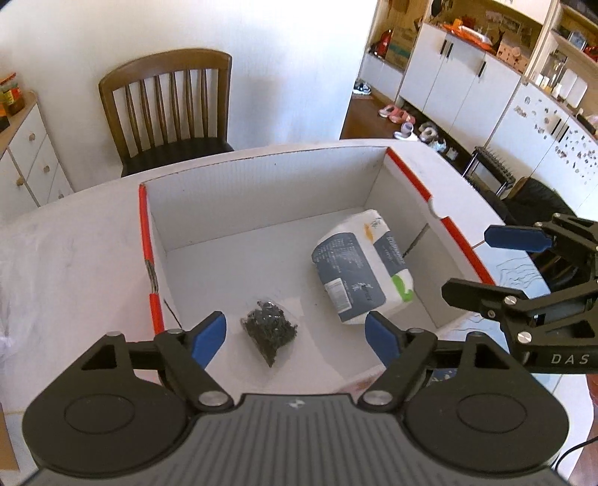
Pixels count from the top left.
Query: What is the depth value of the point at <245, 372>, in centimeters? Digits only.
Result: 24.5
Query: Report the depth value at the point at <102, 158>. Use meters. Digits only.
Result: 0.858
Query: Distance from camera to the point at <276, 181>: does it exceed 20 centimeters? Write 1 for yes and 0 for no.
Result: 1
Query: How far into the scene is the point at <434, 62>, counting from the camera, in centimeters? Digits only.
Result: 169.4
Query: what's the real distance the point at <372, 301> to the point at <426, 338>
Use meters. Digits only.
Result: 0.165
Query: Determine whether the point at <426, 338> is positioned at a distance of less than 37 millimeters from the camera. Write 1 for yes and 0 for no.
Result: 0
